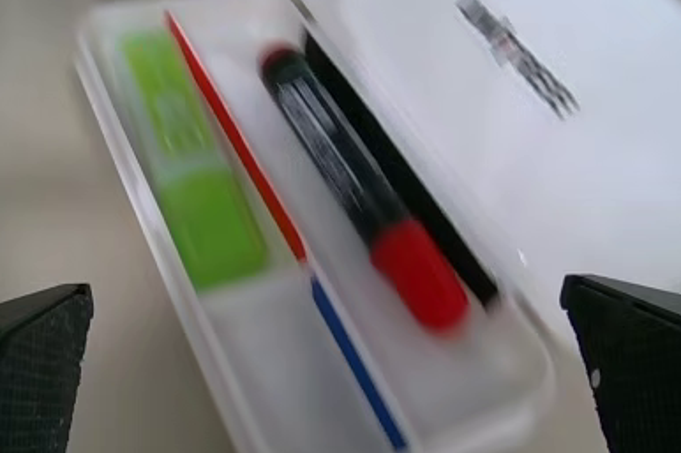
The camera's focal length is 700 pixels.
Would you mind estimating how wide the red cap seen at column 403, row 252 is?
Just about 17 mm.
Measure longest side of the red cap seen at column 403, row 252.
Approximately 35 mm.
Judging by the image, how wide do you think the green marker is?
25 mm or so.
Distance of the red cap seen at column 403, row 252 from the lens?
It's roughly 210 mm from the lens.
